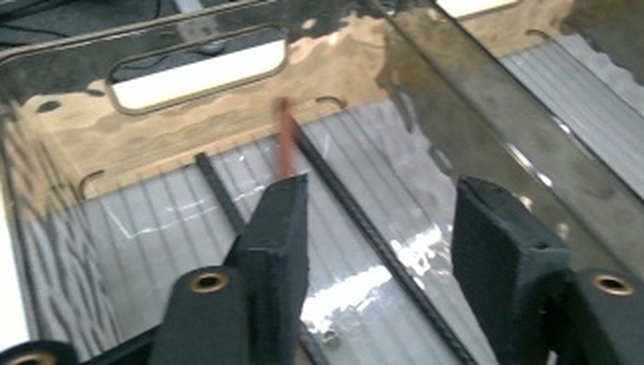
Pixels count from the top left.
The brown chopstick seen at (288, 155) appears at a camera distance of 23.4 centimetres.
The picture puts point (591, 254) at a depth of 13.7 centimetres.
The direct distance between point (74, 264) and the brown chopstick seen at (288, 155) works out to 11.2 centimetres.
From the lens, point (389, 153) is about 23.2 centimetres away.
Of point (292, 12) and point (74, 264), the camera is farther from point (292, 12).
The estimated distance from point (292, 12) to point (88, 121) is 10.5 centimetres.
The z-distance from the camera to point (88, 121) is 19.6 centimetres.
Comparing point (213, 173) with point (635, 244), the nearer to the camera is point (635, 244).
